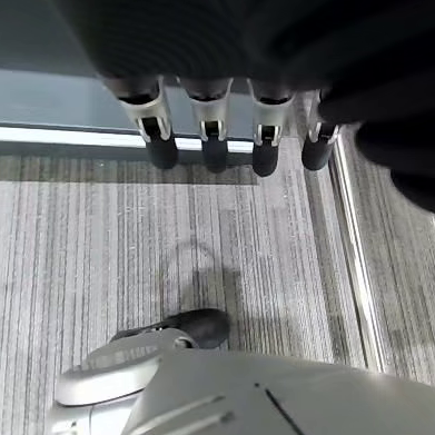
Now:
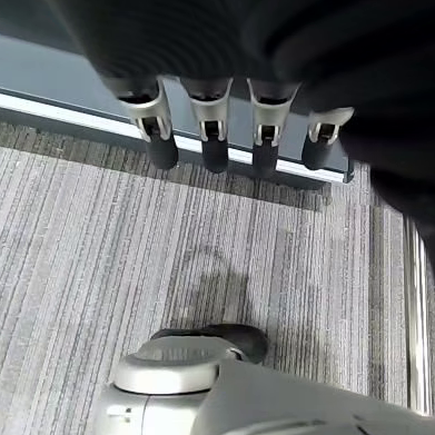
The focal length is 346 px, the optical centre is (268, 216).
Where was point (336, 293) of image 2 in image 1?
[286, 259]
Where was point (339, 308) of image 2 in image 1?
[292, 272]
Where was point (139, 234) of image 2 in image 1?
[74, 242]
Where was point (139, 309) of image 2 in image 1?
[90, 318]
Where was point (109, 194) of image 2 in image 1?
[32, 207]
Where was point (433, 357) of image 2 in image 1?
[384, 298]
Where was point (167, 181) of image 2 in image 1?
[93, 183]
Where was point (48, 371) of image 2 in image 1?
[5, 400]
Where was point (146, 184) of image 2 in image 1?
[70, 190]
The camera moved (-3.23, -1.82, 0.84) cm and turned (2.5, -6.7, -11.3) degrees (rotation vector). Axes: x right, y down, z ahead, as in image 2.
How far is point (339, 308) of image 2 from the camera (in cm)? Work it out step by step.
In image 1: (292, 272)
Lens distortion: small
Without the rotation = (292, 272) rotated by (-2.5, 6.7, 11.3) degrees = (320, 296)
Parallax in x = 320 − 339 = -19 px
Pixels from centre = 320 − 268 = 52 px
Depth = (focal length × move right − pixels from centre × move ahead) ÷ parallax = (346 × (-3.23) − 52 × 0.84) ÷ (-19) = (-1117.58 − 43.68) ÷ (-19) = -1161.26 ÷ (-19) = 61.1 cm
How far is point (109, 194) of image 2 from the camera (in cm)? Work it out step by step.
In image 1: (32, 207)
Lens distortion: small
Without the rotation = (32, 207) rotated by (-2.5, 6.7, 11.3) degrees = (92, 183)
Parallax in x = 92 − 109 = -17 px
Pixels from centre = 92 − 268 = -176 px
Depth = (focal length × move right − pixels from centre × move ahead) ÷ parallax = (346 × (-3.23) − (-176) × 0.84) ÷ (-17) = (-1117.58 − (-147.84)) ÷ (-17) = -969.74 ÷ (-17) = 57.0 cm
